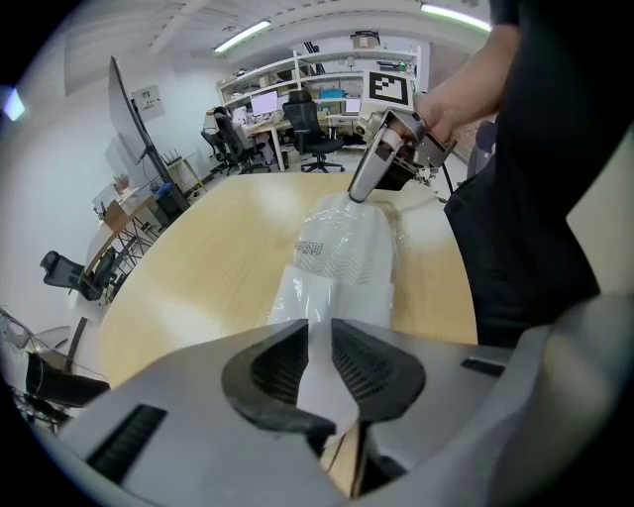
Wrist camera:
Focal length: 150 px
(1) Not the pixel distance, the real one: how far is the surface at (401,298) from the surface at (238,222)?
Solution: 29.2 cm
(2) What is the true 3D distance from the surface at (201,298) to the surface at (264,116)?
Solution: 331.1 cm
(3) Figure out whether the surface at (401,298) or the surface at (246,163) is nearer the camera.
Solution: the surface at (401,298)
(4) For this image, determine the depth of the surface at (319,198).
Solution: 28.8 cm
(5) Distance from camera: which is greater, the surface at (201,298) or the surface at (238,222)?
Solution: the surface at (238,222)
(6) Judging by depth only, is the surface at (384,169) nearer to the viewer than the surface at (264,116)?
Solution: yep
